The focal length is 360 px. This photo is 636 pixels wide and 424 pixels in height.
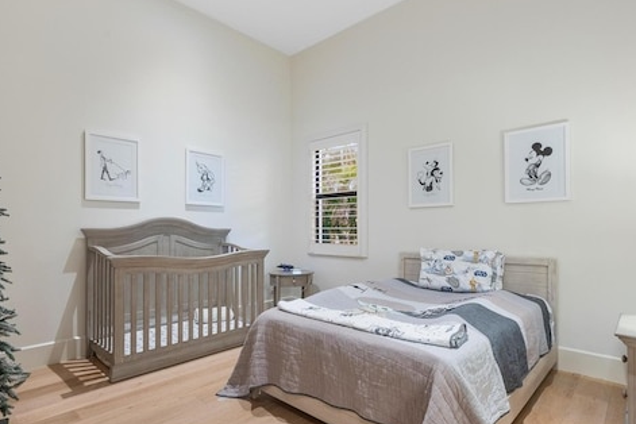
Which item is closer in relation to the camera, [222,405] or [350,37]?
[222,405]

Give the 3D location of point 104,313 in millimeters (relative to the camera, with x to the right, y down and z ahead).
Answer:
(-1628, 783, 2653)

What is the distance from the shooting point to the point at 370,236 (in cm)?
388

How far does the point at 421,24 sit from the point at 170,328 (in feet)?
11.8

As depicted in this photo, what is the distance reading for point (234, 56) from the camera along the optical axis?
4166 millimetres

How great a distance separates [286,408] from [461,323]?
1.16m

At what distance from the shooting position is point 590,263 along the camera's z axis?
2576 mm

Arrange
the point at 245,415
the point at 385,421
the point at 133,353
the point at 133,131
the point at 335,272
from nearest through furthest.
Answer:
1. the point at 385,421
2. the point at 245,415
3. the point at 133,353
4. the point at 133,131
5. the point at 335,272

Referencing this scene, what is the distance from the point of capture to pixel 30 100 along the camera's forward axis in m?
2.73

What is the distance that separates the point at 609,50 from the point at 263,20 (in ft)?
10.4

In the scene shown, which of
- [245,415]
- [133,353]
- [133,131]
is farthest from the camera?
[133,131]

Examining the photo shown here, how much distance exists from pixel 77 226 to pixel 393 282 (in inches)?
106

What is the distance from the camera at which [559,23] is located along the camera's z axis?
9.20 feet

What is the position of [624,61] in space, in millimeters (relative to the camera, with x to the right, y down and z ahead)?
(2096, -1021, 2524)

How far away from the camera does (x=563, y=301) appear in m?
2.68

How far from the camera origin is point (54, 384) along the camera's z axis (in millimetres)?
2391

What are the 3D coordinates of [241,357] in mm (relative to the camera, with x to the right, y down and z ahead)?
(-502, 948, 2254)

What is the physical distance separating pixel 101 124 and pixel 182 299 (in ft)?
5.44

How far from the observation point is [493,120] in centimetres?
308

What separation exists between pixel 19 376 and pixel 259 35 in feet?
13.0

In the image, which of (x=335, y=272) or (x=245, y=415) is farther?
(x=335, y=272)

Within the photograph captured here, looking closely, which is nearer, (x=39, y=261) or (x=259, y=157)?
(x=39, y=261)

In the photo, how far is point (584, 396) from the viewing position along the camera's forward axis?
7.37 ft
